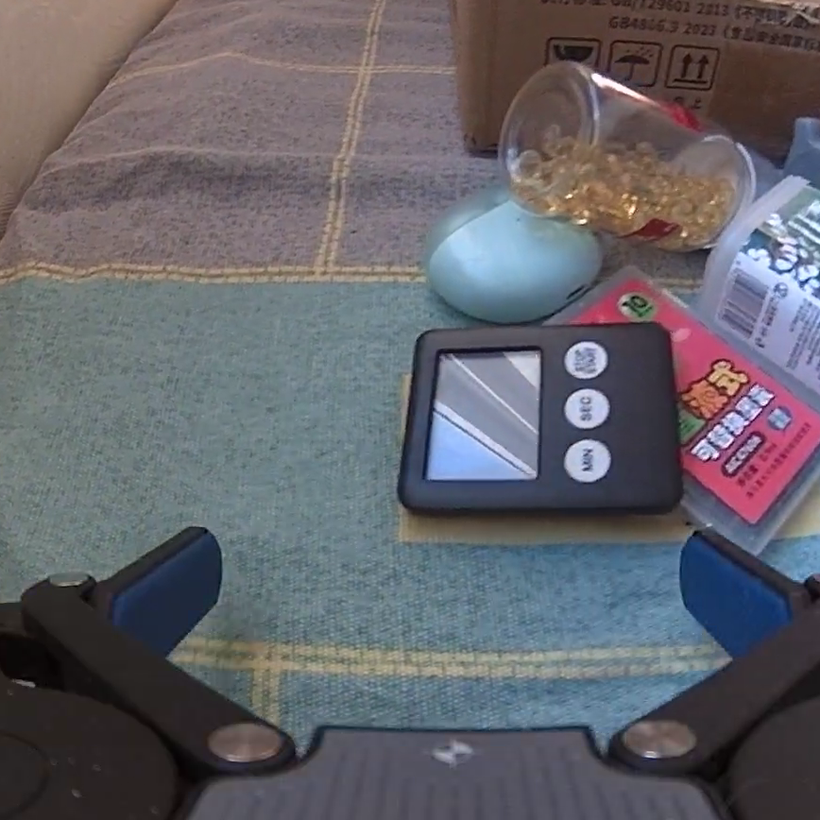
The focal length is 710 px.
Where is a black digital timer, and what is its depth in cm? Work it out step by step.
Pixel: (520, 418)
Edges: (406, 418), (676, 418)
Apparent size = 676 - 406 = 270 px
Physical size: about 6.7 cm
Distance = focal length * physical size / apparent size = 710 * 6.7 / 270 = 17.6 cm
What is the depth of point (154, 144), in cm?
26.2
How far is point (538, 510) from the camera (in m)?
0.16
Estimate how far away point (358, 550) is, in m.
0.17
